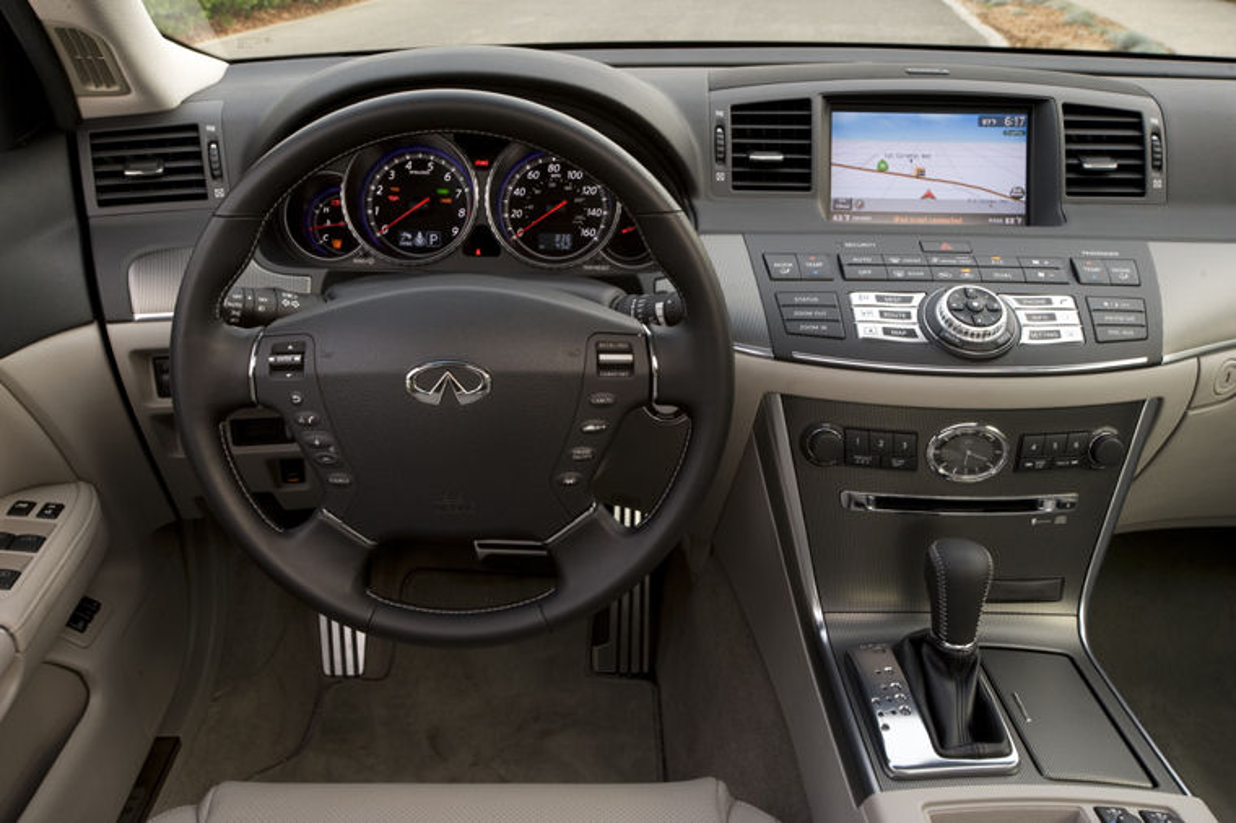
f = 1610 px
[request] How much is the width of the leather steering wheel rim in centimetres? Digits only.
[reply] 38
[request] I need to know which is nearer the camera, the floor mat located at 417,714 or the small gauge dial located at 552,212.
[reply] small gauge dial
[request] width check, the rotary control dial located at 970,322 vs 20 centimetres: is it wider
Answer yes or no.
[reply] no
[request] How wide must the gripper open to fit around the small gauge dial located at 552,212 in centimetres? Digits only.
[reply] 10
